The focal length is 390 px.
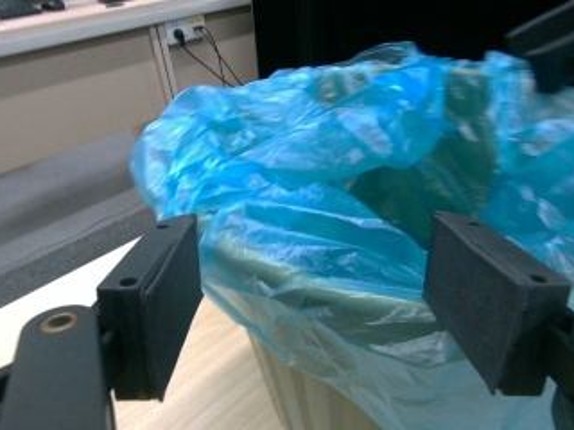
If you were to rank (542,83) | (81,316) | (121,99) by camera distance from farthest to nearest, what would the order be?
(121,99) → (542,83) → (81,316)

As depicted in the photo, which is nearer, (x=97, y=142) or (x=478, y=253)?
(x=478, y=253)

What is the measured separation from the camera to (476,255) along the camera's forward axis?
7.8 centimetres

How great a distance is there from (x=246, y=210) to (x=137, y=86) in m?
1.577

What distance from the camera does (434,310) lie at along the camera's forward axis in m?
0.093

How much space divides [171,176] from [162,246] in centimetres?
9.2

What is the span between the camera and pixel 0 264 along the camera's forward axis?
140.7 centimetres

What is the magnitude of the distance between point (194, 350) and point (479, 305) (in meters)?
0.294

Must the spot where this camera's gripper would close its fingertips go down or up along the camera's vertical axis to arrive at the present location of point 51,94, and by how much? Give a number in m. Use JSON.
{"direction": "up", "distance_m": 0.426}

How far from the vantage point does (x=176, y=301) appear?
0.082 meters

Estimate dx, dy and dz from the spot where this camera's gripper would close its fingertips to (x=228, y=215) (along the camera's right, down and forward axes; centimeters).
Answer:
(-2.8, -0.7, 1.3)

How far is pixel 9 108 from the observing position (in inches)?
50.01

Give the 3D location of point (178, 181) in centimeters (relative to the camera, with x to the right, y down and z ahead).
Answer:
(-4.6, -1.4, 16.6)

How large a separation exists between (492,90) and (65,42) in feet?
4.727

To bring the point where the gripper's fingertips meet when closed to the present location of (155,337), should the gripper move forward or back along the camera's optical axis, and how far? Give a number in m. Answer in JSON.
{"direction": "back", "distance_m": 0.042}

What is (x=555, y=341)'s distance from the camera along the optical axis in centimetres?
6.6

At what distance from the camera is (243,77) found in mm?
1773

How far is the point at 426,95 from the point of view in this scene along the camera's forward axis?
0.236 metres

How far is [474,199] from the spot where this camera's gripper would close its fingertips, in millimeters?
167

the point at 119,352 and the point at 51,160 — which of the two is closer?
the point at 119,352

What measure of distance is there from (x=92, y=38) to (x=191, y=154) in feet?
4.732

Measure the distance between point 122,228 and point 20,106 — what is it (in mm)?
546

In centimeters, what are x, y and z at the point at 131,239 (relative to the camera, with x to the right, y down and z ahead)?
(-59.6, 9.3, 148.9)

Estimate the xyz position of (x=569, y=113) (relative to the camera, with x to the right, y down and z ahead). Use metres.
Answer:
(0.149, -0.054, 0.205)

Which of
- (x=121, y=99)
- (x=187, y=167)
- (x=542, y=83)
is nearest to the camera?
(x=187, y=167)

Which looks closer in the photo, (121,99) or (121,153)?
(121,99)

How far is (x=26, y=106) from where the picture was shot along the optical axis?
1.298 m
